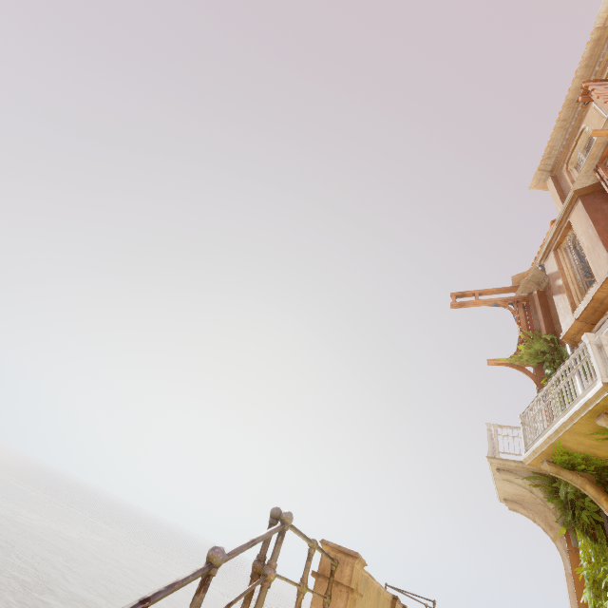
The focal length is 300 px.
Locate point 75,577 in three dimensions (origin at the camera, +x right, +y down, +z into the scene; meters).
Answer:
(-28.68, 34.28, 38.16)

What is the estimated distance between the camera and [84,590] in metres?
35.0

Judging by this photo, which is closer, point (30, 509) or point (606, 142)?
point (606, 142)

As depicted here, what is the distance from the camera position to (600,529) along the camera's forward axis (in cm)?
686

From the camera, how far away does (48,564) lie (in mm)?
38062

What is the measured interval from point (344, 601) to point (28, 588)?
43316mm

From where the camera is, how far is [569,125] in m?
11.9

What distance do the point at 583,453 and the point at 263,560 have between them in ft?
23.8

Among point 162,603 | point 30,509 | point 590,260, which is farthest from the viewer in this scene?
point 30,509

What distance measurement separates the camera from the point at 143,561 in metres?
70.7

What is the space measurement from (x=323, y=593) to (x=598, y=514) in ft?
24.0

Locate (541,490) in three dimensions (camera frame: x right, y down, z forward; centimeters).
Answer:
(662, 521, 848)

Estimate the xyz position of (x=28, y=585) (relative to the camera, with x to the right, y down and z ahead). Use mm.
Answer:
(-26646, 27290, 29453)

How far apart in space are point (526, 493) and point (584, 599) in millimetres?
3547

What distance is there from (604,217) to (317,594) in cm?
1144

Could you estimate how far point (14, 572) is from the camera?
31.0 meters

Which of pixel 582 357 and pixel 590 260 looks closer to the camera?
pixel 582 357

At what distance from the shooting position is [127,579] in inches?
1928

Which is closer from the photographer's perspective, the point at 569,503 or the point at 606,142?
the point at 569,503

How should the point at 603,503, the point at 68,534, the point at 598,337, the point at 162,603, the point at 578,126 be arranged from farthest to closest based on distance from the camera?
the point at 68,534 > the point at 162,603 > the point at 578,126 > the point at 603,503 > the point at 598,337

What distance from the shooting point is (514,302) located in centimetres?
1321

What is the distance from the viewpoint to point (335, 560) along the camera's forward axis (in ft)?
12.6

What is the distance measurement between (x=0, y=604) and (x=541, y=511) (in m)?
38.2
